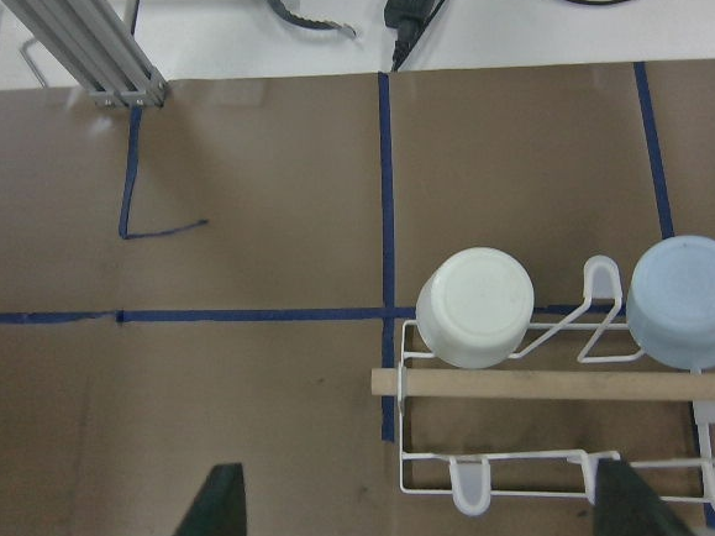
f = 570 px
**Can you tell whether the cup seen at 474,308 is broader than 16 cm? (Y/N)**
N

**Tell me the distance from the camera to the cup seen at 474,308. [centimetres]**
Estimated at 34.7 cm.

